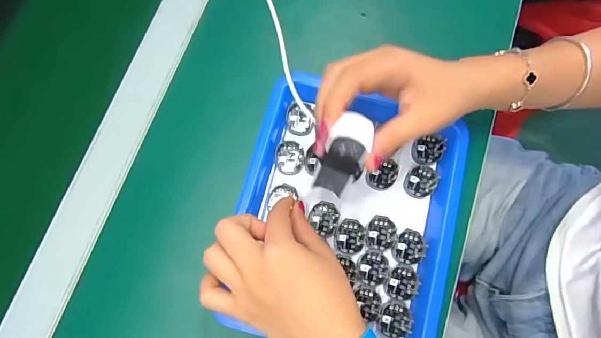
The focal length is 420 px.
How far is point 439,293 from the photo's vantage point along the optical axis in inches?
13.76

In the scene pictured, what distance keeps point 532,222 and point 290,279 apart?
307mm

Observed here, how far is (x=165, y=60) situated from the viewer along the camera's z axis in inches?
15.21

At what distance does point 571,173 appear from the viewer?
0.482 metres

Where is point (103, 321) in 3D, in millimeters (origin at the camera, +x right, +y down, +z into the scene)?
(-155, 119, 331)

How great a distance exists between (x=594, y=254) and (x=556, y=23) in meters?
0.562

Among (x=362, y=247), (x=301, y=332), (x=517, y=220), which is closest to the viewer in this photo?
(x=301, y=332)

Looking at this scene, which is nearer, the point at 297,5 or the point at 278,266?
the point at 278,266

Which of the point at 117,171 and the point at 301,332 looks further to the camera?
the point at 117,171

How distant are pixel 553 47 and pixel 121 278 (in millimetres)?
393

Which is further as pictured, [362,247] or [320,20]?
[320,20]

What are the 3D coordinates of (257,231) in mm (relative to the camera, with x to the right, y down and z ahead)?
(-32, 47, 313)

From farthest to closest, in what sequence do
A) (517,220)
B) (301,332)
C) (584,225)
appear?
1. (517,220)
2. (584,225)
3. (301,332)

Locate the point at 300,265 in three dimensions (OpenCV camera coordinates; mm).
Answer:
(0, 63, 275)

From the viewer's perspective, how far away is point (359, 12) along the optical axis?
1.376 feet

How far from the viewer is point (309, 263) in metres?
0.278

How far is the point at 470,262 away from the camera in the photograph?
0.487 meters

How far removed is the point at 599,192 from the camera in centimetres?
41.8

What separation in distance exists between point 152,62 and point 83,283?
0.199 m

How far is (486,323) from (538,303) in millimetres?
83

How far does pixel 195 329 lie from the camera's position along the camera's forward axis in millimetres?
351

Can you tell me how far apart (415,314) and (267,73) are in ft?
0.801

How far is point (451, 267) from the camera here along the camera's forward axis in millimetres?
363
